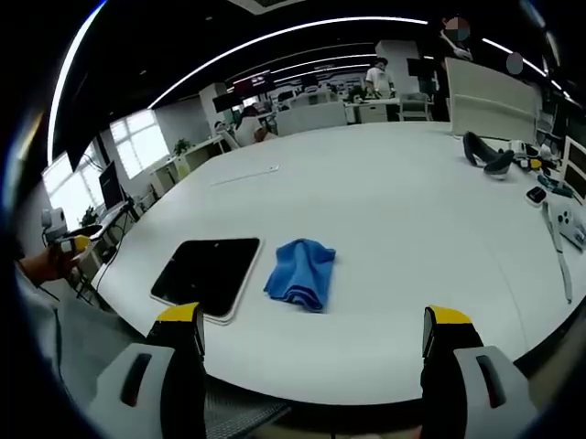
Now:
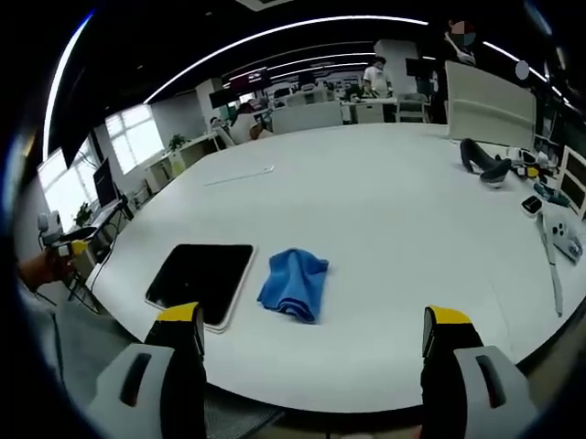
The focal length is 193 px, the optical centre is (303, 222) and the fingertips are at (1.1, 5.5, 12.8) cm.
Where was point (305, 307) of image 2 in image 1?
[313, 295]
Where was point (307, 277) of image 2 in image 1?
[314, 266]
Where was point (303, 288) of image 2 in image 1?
[310, 277]
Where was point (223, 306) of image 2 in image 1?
[229, 298]
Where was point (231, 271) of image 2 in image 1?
[237, 264]
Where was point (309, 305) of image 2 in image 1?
[316, 292]
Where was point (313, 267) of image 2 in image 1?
[321, 256]
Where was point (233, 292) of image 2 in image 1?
[239, 284]
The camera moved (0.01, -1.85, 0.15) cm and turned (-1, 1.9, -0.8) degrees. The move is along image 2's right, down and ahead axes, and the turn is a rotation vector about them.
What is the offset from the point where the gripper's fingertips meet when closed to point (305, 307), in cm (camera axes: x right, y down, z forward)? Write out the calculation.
Match in image 1: (313, 295)
Lens distortion: too large to triangulate
Depth by eye ≈ 20.4 cm
Right of the camera ≈ 0.2 cm
Down from the camera ≈ 9.6 cm
From the fingertips = (right, down, depth) - fingertips = (0.2, 9.6, 20.4) - (1.1, 5.5, 12.8) = (-0.9, 4.1, 7.6) cm
Between the fingers? no
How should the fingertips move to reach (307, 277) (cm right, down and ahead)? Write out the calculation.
Match in image 1: (314, 266)
Lens distortion: small
With the camera's turn undone = (314, 266) rotated by (1, -1.9, 0.8) degrees = (307, 263)
Shift in y = 263 - 277 = -14 px
Pixels from centre = 263 - 222 = 41 px
Depth = (focal length · move down - pixels from centre · move ahead) / shift = (193 · (-1.85) - 41 · 0.15) / (-14) = (-357.05 - 6.15) / (-14) = -363.2 / (-14) = 25.9 cm
Right of the camera = (x - centre x) · depth / focal length = (307 - 303) · 25.9 / 193 = 0.5 cm
Down from the camera = (y - centre y) · depth / focal length = (277 - 222) · 25.9 / 193 = 7.4 cm
From the fingertips = (right, down, depth) - fingertips = (0.5, 7.4, 25.9) - (1.1, 5.5, 12.8) = (-0.6, 1.9, 13.1) cm
Between the fingers? no
